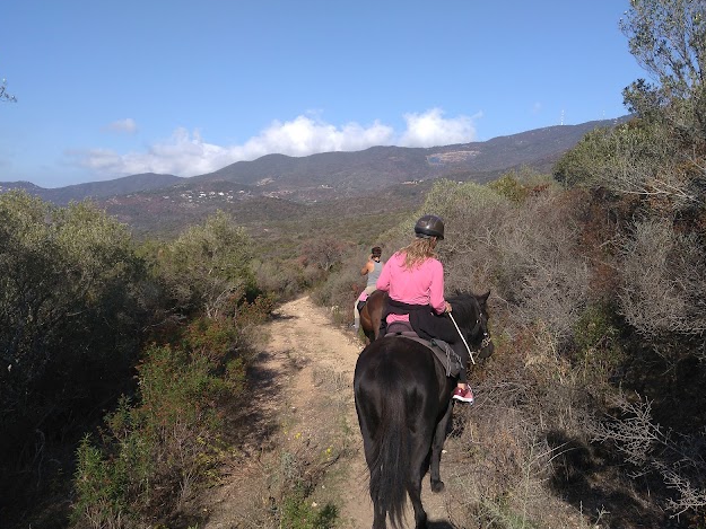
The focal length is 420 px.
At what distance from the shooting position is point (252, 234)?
223 feet

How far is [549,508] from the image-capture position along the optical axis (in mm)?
4384

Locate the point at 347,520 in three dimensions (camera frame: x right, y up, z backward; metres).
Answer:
(-0.06, -2.89, -4.80)

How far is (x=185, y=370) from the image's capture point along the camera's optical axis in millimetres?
6655

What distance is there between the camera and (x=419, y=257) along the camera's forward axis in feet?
15.0

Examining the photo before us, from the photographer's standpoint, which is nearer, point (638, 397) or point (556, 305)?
point (638, 397)

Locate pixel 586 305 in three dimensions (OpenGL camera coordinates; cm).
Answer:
(386, -67, -702)

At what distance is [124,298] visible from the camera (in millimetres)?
9363

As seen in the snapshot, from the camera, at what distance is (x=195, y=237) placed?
1817cm

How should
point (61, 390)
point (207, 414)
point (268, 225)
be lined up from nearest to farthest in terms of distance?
point (207, 414), point (61, 390), point (268, 225)

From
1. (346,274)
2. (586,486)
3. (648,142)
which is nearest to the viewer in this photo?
(586,486)

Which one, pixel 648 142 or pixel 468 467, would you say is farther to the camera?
pixel 648 142

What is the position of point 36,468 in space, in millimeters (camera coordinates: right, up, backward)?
(-4217, -2726, -5661)

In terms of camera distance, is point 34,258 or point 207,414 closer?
point 207,414

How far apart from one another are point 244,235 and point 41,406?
46.6 feet

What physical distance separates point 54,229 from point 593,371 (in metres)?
11.0

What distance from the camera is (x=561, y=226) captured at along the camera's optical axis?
31.2ft

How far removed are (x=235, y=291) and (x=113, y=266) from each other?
5972 mm

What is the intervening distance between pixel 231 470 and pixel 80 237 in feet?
23.7

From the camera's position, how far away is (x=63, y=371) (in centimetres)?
723

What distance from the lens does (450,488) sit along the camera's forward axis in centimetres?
498

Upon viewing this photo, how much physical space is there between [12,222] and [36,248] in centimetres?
83

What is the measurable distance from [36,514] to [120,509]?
1473 millimetres
